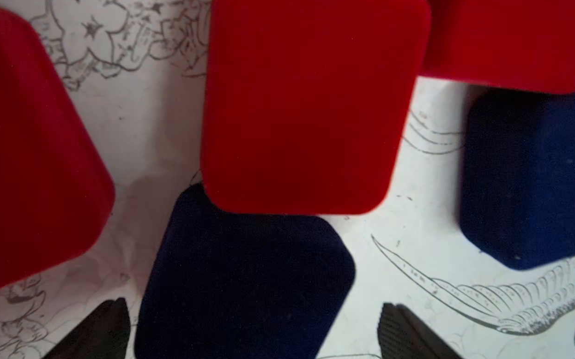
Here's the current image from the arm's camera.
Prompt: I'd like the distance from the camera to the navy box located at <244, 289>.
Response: 9.0cm

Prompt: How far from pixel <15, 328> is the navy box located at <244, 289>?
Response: 8.2cm

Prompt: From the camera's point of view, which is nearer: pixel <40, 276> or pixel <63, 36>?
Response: Pixel <63, 36>

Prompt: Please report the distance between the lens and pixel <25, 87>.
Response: 5.8cm

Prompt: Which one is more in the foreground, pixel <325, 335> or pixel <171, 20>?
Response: Pixel <171, 20>

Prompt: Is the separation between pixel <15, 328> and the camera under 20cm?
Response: Yes

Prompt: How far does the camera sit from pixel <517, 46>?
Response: 8.6cm

